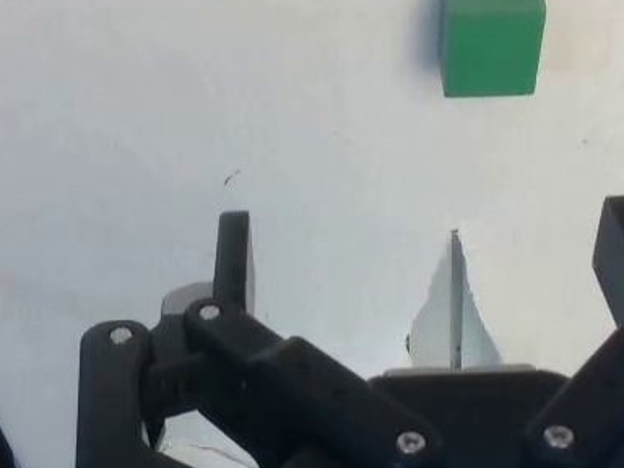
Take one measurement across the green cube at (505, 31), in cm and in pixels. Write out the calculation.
Actual span ≈ 5.1 cm
Edge pixels: (441, 31), (541, 31)
Apparent span = 541 − 441 = 100 px
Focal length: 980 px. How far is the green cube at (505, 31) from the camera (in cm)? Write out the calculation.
Distance = focal length × actual span ÷ apparent span = 980 × 5.1 ÷ 100 = 50.0 cm
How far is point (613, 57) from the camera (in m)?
0.574
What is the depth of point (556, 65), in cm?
57.9
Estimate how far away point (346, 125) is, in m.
0.612
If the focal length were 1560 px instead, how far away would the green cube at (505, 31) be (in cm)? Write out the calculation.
Distance = focal length × actual span ÷ apparent span = 1560 × 5.1 ÷ 100 = 79.6 cm
